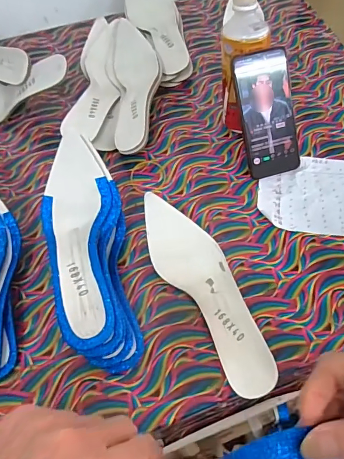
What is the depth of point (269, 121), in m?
0.516
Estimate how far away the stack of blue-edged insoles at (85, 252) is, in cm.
44.2
